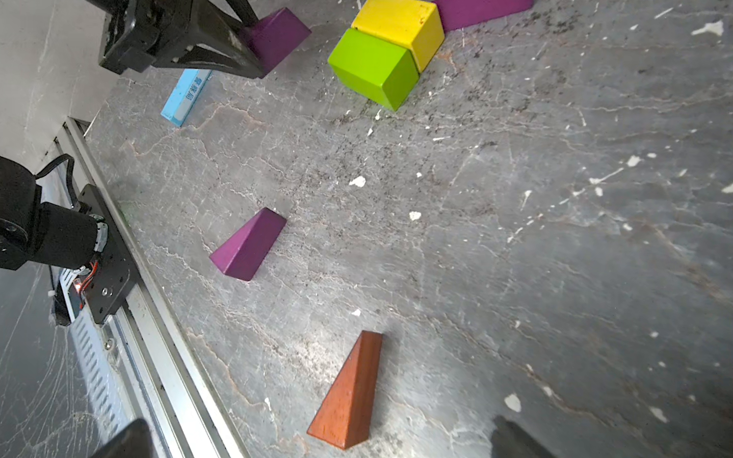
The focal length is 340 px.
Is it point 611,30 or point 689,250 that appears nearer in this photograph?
point 689,250

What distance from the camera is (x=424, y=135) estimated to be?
0.814ft

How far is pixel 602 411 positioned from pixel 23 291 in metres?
0.658

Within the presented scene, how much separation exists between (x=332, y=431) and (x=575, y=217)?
0.169 meters

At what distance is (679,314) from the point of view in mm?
169

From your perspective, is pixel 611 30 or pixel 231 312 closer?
pixel 611 30

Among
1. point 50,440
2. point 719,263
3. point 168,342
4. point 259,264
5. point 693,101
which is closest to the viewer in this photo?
point 719,263

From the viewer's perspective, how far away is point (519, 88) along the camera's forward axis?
0.230 metres

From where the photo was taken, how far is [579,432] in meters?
0.169

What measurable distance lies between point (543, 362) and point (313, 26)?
0.320m

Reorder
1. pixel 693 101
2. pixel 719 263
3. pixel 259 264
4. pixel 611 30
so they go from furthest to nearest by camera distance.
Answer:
pixel 259 264
pixel 611 30
pixel 693 101
pixel 719 263

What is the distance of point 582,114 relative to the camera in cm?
21.1

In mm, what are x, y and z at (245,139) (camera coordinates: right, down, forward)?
(-119, -82, 326)

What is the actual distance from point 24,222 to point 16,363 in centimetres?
24.3

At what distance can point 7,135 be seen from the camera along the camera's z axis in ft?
1.624

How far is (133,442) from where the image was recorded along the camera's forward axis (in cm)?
7.7

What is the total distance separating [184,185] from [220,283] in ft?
0.413

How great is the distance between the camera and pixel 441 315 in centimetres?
20.7

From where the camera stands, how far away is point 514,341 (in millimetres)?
189

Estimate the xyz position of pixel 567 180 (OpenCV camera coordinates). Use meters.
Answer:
(0.109, -0.024, 0.203)

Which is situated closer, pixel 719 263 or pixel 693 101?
pixel 719 263

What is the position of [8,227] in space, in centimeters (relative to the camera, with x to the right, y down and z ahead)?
(-32.4, -0.2, 27.5)

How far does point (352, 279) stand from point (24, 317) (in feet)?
1.630
